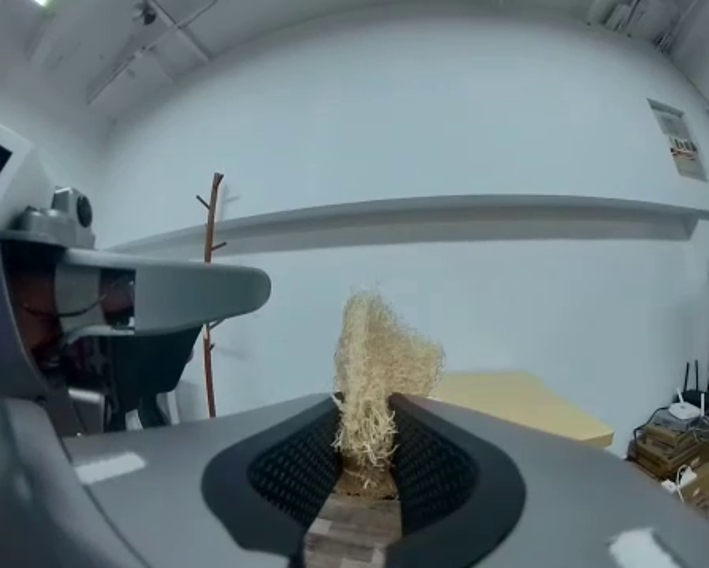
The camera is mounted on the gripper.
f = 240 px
Query: The spot at pixel x=497, y=440 or the spot at pixel x=490, y=329, which one's closer?
Result: spot at pixel x=497, y=440
Query: Please tell me the depth of the spot at pixel x=319, y=213 as seen from the camera. In centimetres, please. Number only.
Result: 106.3
Query: Determine the distance from the spot at pixel x=276, y=72 to the spot at pixel x=490, y=329. In centimetres, please. Number only.
Result: 180.9
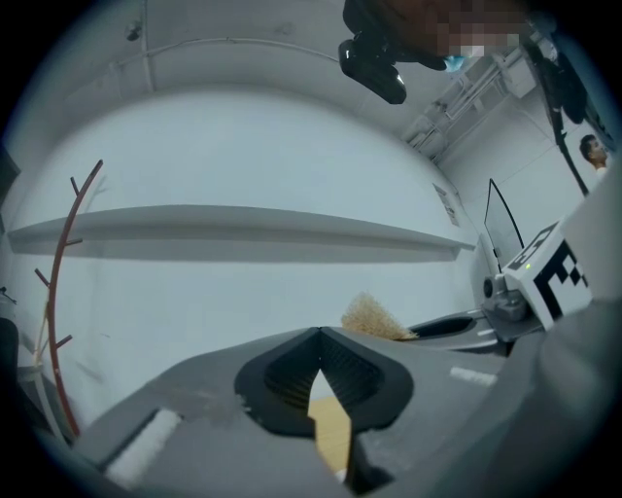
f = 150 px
Query: Please tell me the depth of the spot at pixel x=224, y=169 as seen from the camera. In centimetres, please. Number only.
Result: 45.3
Query: Determine the distance from the ledge @ x=244, y=229 to the spot at pixel x=207, y=174. In centimetres, please. Number only.
Result: 25.1
